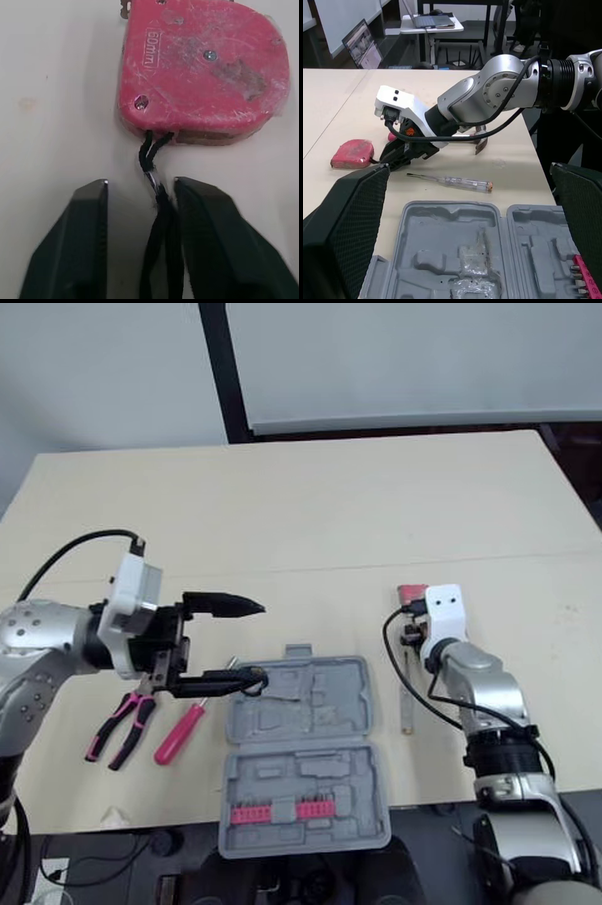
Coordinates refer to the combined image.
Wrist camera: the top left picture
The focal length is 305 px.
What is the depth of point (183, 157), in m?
0.11
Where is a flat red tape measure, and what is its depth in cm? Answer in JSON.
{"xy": [203, 65], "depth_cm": 10.5}
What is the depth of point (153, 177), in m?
0.10
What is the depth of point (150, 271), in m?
0.09
